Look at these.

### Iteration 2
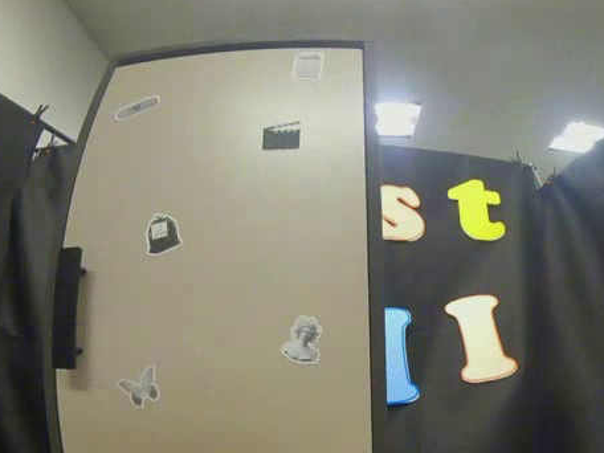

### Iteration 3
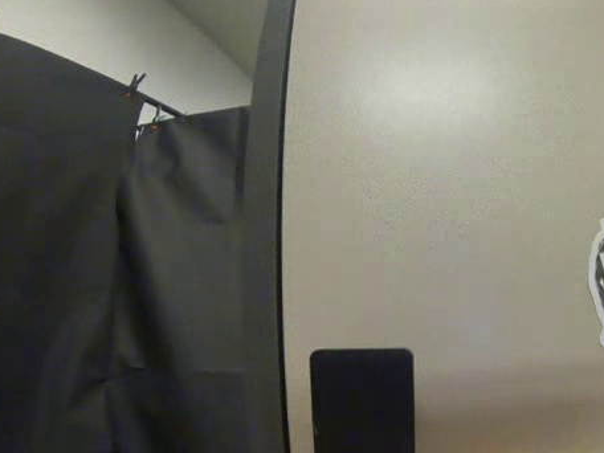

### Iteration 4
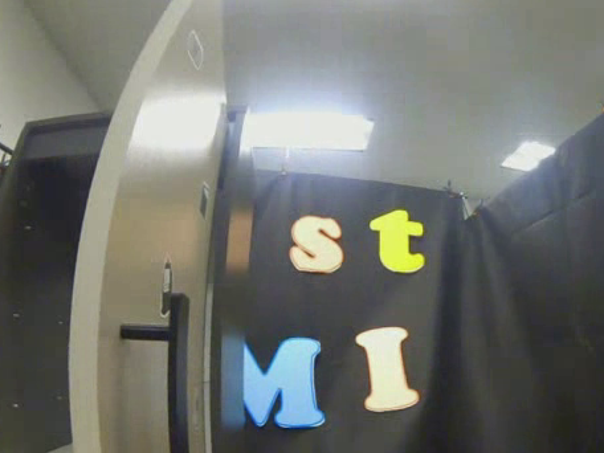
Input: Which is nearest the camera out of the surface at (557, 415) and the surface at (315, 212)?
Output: The surface at (557, 415)
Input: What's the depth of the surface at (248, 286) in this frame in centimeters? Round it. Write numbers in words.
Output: One hundred thirty-one centimetres
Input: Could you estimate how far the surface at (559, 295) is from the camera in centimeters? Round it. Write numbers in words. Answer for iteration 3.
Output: Thirteen centimetres
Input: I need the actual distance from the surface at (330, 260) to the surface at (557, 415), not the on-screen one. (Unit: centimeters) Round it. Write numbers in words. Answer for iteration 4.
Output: Eighty-nine centimetres
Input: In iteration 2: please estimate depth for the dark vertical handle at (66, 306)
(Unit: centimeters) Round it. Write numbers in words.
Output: Forty-two centimetres
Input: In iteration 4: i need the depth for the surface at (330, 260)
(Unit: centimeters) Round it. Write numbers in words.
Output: One hundred forty centimetres
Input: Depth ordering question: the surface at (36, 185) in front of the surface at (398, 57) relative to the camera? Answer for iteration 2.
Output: Yep
